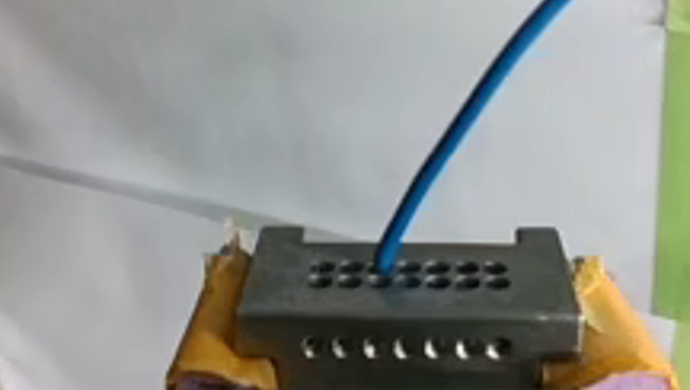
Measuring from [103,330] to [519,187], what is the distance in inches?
10.16

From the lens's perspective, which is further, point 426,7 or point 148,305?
point 148,305

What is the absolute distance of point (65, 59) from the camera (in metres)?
0.464

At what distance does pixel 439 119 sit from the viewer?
0.391 m

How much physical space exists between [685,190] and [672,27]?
6.3 cm

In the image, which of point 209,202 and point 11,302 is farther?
point 11,302

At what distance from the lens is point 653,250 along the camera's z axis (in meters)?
0.374

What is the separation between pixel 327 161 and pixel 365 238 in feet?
0.128

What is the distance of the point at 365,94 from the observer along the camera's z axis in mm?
400

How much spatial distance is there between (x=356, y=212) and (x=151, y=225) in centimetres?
11.4

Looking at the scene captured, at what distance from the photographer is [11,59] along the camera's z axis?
0.479 meters

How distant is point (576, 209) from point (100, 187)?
240 mm

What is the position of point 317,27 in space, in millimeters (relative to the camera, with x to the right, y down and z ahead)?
(-11, -70, 397)

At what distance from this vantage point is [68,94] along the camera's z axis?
473 mm

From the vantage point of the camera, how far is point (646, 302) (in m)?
0.384

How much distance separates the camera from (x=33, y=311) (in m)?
0.546

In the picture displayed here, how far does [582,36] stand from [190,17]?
0.568 feet

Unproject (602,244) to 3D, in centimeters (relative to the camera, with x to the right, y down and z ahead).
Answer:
(10.3, 2.0, 38.2)

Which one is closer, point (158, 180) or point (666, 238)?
point (666, 238)

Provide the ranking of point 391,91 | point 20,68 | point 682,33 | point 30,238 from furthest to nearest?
point 30,238
point 20,68
point 391,91
point 682,33

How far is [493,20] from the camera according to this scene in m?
0.363

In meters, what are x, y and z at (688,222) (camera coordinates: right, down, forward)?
(0.131, 0.010, 0.362)

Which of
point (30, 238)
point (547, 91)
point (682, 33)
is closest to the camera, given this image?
point (682, 33)
